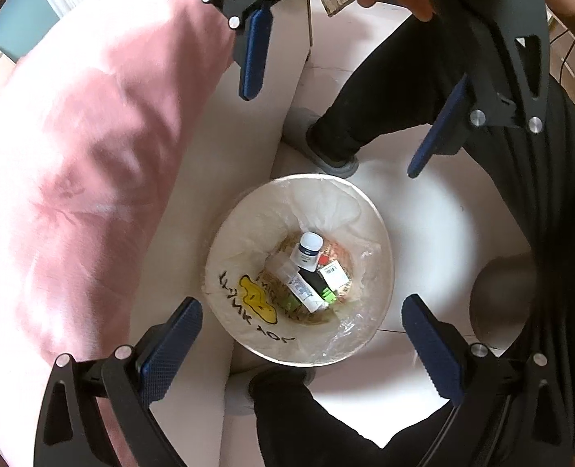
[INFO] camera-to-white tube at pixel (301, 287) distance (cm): 52.3
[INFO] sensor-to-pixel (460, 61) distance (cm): 17.3
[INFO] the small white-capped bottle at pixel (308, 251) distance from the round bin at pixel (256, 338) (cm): 24.0
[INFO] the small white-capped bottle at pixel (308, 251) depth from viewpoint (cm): 51.9
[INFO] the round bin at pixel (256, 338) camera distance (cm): 32.4
